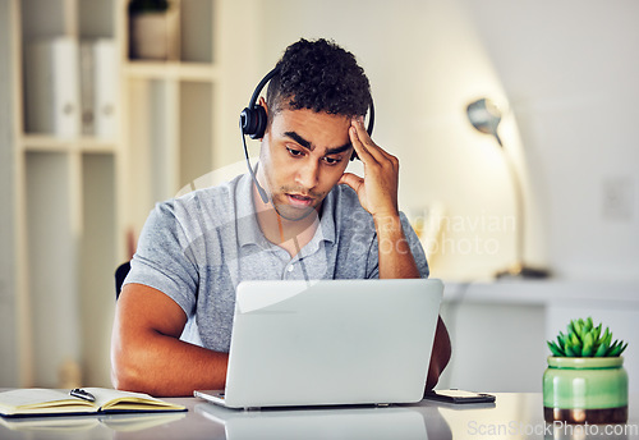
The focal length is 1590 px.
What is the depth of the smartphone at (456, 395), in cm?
264.4
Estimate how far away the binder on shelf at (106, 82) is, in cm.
532.2
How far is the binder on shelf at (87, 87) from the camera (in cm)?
531.2
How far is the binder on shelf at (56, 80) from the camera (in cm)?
518.8
